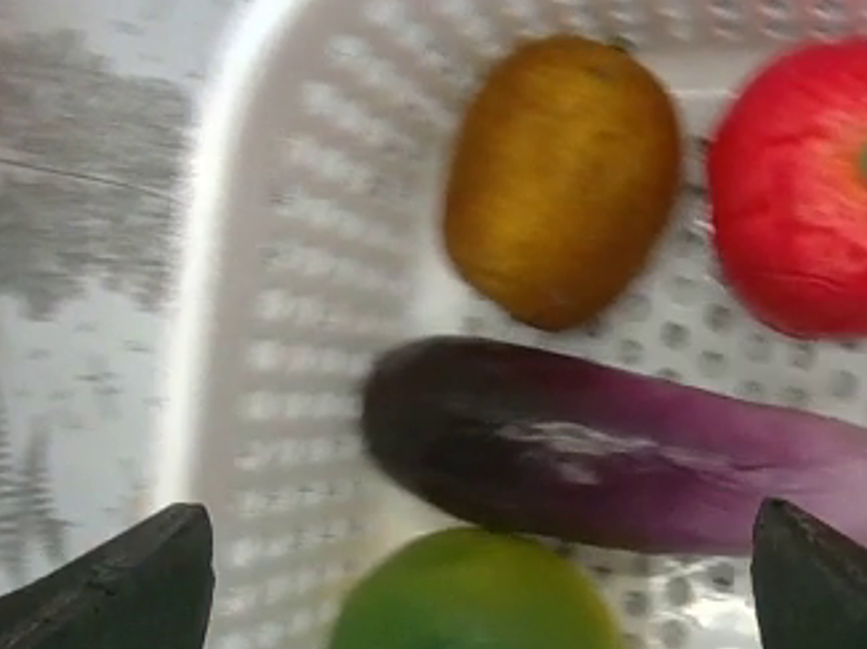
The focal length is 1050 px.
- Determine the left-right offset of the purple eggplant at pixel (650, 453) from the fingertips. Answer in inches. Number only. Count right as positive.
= 1.4
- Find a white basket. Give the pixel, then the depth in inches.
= (264, 280), 9.1in
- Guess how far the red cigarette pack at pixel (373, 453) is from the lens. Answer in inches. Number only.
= Not found.
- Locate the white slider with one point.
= Not in frame.
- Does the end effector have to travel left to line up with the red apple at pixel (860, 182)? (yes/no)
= No.
